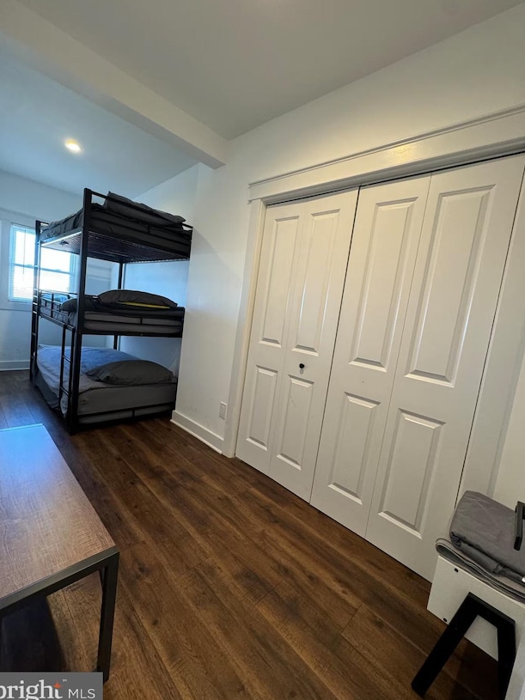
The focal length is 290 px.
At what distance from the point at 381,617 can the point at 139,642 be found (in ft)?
3.11

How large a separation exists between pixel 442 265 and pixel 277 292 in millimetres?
1002

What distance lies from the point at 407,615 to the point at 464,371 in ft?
3.52

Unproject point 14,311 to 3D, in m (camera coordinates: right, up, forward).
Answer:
(-3.50, 0.55, 3.98)

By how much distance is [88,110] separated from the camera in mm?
2188

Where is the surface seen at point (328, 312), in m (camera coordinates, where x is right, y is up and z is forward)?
(0.41, 0.24, 1.77)

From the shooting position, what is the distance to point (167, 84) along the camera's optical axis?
1801 mm

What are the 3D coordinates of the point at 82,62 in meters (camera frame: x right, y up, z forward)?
(-1.03, 1.64, 1.59)

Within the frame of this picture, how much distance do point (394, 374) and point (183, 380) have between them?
1.95m

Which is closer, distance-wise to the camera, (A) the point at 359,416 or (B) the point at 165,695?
(B) the point at 165,695

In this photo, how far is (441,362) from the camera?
1378 mm

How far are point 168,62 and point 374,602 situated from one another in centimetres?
298

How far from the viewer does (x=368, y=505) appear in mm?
1620

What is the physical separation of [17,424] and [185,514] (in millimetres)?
1820

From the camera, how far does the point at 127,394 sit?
2642 millimetres

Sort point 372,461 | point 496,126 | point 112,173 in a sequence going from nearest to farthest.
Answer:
1. point 496,126
2. point 372,461
3. point 112,173

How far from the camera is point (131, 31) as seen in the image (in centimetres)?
147

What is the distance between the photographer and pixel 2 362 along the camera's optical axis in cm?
391

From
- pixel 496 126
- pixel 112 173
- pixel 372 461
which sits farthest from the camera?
pixel 112 173

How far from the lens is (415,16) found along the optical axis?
4.04ft

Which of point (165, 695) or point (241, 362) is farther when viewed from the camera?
point (241, 362)

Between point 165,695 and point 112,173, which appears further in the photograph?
point 112,173

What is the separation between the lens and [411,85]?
4.64 feet
